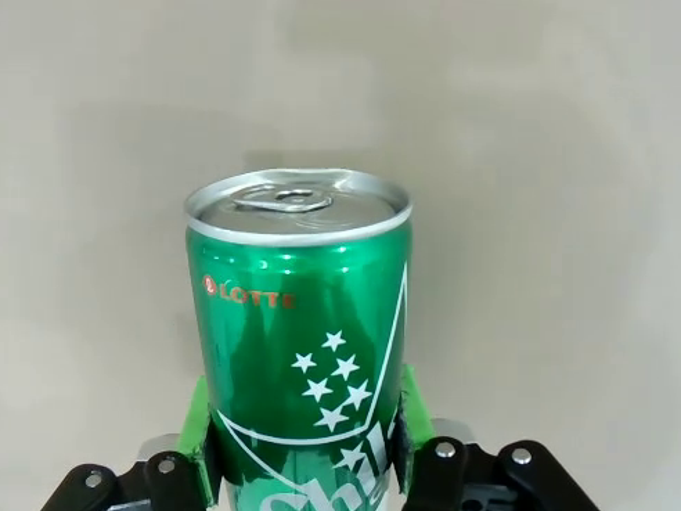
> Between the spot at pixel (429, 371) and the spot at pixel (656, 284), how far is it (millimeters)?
Somewhere around 92 millimeters.
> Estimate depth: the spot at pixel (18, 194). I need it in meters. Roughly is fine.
It's roughly 0.15 meters from the lens.
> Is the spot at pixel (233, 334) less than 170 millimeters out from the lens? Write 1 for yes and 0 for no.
1
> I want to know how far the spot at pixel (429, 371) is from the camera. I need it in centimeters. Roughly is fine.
It's 17 centimeters away.
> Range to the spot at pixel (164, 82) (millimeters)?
Maybe 138 millimeters.
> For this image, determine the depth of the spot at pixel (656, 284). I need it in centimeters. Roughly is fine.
About 16 centimeters from the camera.
